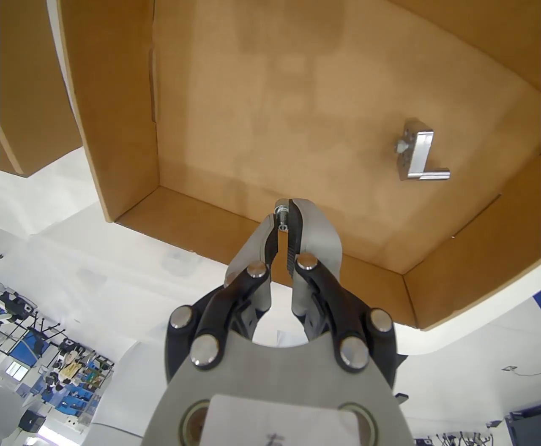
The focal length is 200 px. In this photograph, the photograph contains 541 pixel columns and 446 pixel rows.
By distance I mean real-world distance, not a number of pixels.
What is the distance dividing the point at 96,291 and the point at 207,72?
0.318 m

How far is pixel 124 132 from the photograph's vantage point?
0.145 metres

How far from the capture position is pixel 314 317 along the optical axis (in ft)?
0.268

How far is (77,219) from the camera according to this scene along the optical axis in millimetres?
189

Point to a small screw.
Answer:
(282, 210)

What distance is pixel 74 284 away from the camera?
0.228m

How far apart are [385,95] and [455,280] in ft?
0.563

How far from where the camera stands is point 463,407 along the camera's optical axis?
8.748 ft

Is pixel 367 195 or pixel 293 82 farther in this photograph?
pixel 367 195

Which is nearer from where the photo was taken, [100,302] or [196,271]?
[196,271]

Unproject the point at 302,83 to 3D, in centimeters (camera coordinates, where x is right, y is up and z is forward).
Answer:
(1.9, 9.2, 14.3)

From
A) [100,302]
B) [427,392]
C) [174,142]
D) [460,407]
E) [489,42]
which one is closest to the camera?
[489,42]

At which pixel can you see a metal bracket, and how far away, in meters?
[419, 157], 0.138 meters

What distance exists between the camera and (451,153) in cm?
15.5

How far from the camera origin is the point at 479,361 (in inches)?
70.50

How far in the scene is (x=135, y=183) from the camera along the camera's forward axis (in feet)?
0.588

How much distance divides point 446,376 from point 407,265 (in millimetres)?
3096

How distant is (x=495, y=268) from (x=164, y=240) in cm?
27.2

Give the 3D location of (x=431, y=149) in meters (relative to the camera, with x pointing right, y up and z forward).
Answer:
(0.121, 0.049, 0.156)
